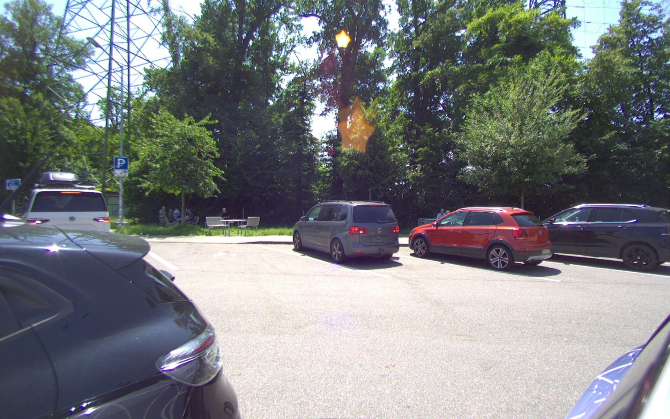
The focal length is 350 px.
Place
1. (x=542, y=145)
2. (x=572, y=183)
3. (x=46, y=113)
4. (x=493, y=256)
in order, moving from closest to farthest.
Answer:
(x=493, y=256) → (x=542, y=145) → (x=572, y=183) → (x=46, y=113)

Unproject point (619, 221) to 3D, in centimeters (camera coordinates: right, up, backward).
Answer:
(733, -40, -880)

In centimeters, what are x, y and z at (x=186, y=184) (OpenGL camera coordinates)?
(-745, 102, -1790)

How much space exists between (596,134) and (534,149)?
7.44 meters

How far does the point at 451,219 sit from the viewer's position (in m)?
10.1

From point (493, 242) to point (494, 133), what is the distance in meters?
9.99

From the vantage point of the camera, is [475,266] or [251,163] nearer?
[475,266]

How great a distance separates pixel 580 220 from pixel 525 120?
9.05 m

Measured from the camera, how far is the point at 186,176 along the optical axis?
57.9 feet

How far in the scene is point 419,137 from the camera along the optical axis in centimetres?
3109

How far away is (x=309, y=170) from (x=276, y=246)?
16.0 m

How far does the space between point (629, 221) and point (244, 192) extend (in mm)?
24099

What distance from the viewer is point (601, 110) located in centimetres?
2153

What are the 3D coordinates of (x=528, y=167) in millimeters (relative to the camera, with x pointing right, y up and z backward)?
(9474, 1778, -16592)

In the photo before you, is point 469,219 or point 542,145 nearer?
point 469,219

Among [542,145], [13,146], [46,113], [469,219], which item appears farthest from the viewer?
[46,113]

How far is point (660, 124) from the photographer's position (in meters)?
19.6

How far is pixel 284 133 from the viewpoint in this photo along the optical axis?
26.9 metres

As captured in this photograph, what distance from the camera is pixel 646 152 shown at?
1870cm

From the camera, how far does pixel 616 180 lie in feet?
65.5

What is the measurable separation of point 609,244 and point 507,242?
9.87 feet

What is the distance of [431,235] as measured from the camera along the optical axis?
1002 centimetres

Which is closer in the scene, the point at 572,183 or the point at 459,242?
the point at 459,242
